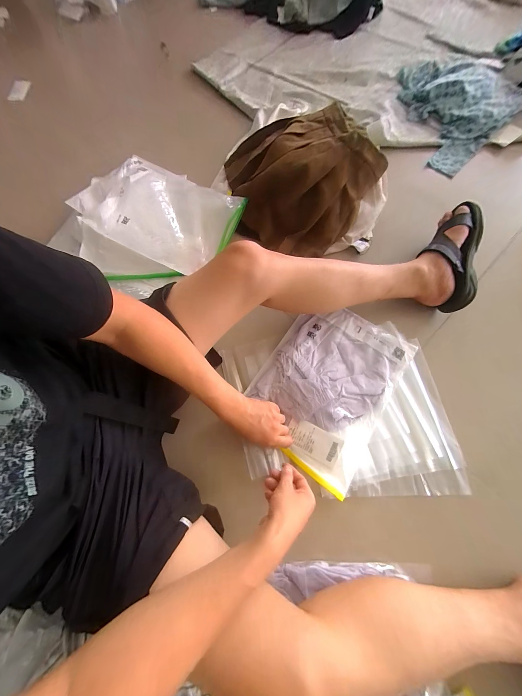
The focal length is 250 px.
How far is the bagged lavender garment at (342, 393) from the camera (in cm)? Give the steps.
Endpoints: (392, 326), (316, 481)
Real size ≈ 40.9 cm
Size in pixels = sqrt((392 - 316)^2 + (481 - 326)^2) = 173 px
Depth = focal length * real size / size in pixels = 250 * 40.9 / 173 = 59.1 cm
